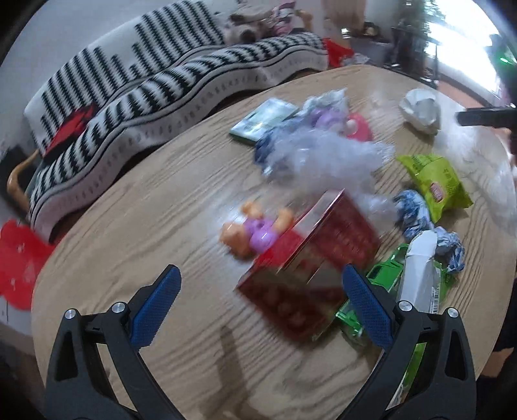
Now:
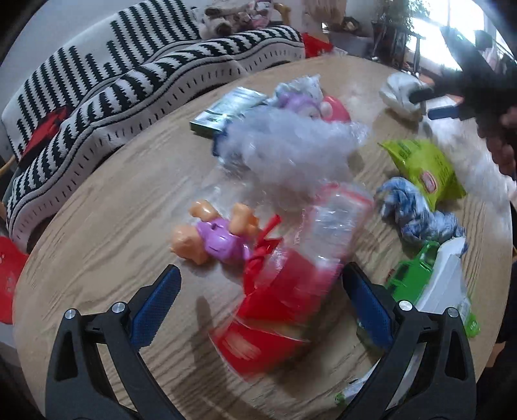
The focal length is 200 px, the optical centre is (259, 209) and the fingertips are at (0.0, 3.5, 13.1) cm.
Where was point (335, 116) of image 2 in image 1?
[360, 133]
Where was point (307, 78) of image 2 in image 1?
[335, 92]
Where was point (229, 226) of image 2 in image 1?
[274, 226]
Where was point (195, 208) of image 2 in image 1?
[247, 206]
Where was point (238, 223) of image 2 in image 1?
[282, 224]
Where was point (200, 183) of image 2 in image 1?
[243, 185]
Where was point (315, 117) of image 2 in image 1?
[343, 133]
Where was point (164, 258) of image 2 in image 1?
[210, 249]
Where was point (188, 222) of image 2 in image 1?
[234, 218]
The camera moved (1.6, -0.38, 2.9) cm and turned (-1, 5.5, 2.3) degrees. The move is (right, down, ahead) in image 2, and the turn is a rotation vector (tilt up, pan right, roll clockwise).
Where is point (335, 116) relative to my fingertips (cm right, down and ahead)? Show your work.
Same point in image 1: (360, 133)
Lens distortion: too large to triangulate
Estimated depth ≈ 15.0 cm
Right of the camera ≈ 6.6 cm
Down from the camera ≈ -8.0 cm
Offset = (right, down, depth) - fingertips = (6.6, -8.0, 15.0) - (0.0, 3.5, 13.1) = (6.6, -11.5, 1.9) cm
Between the fingers? no
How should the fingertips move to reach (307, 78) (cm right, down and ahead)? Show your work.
Same point in image 1: (335, 92)
Lens distortion: too large to triangulate
Estimated depth ≈ 23.4 cm
Right of the camera ≈ 6.9 cm
Down from the camera ≈ -18.7 cm
Offset = (right, down, depth) - fingertips = (6.9, -18.7, 23.4) - (0.0, 3.5, 13.1) = (6.9, -22.2, 10.3) cm
Between the fingers? no
